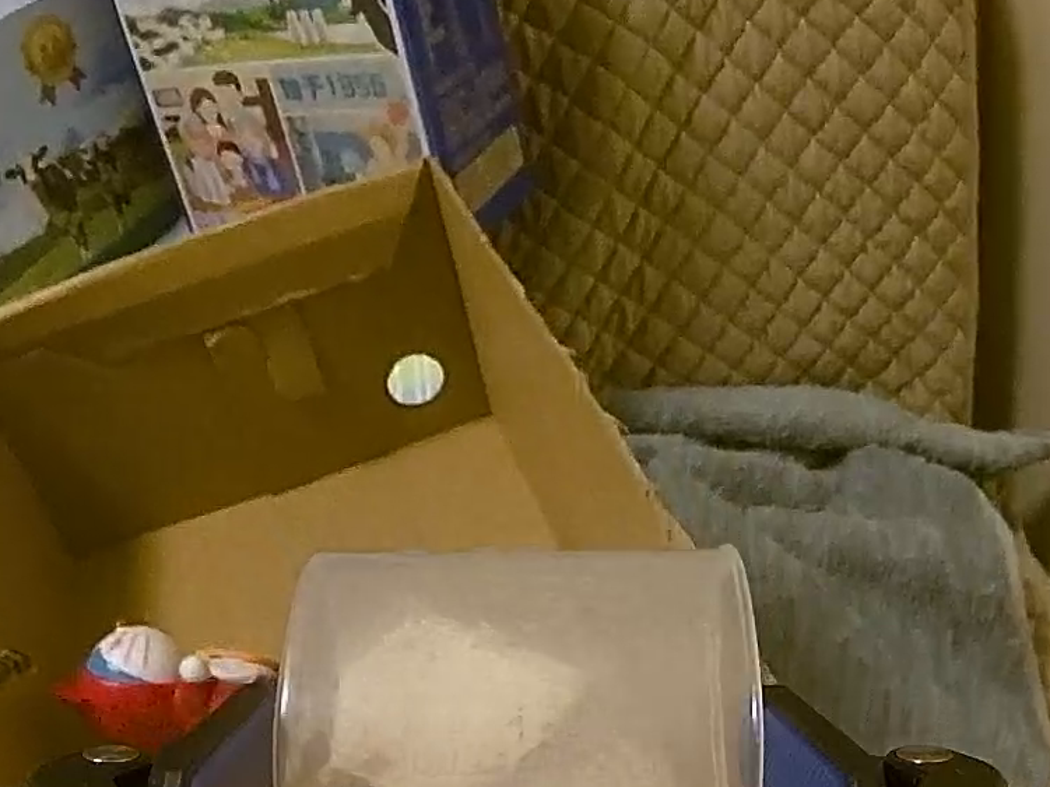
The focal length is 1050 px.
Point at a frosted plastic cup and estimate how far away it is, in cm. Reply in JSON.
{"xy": [520, 701], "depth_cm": 13.3}
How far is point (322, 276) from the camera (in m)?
0.407
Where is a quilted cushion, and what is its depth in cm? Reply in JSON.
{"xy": [738, 25], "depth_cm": 65.6}
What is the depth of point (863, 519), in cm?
68.7
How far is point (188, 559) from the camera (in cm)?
43.7
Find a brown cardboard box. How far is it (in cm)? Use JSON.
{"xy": [140, 442], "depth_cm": 42.8}
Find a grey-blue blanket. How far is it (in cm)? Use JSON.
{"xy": [885, 582], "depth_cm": 65.3}
